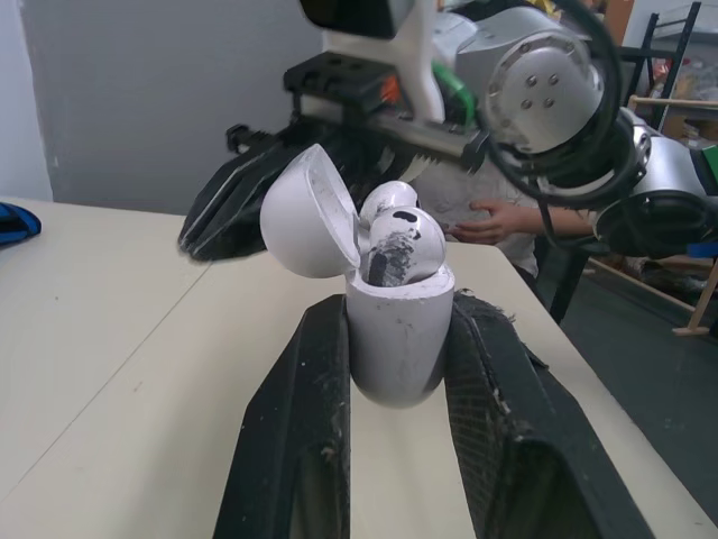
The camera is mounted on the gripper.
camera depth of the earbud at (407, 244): 3 inches
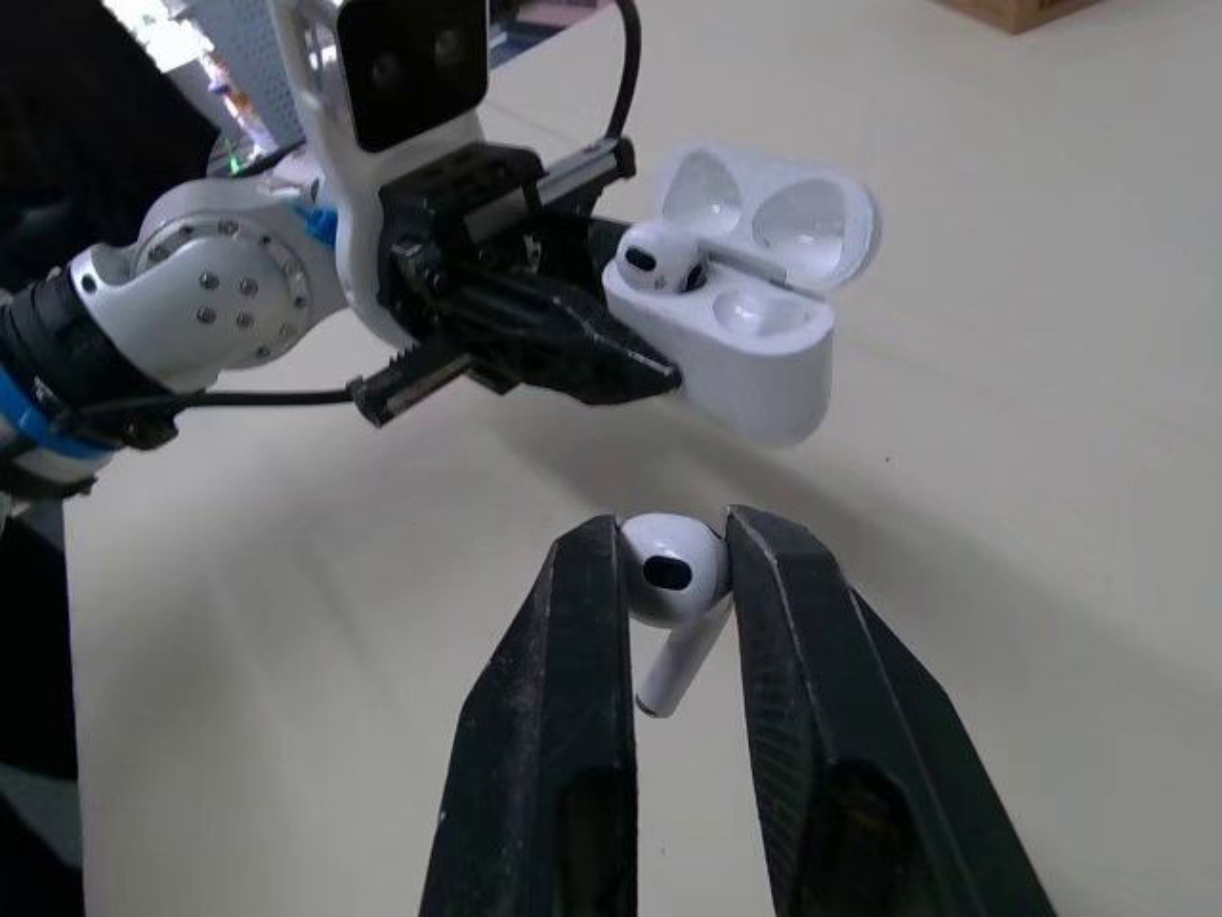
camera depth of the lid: 6 inches
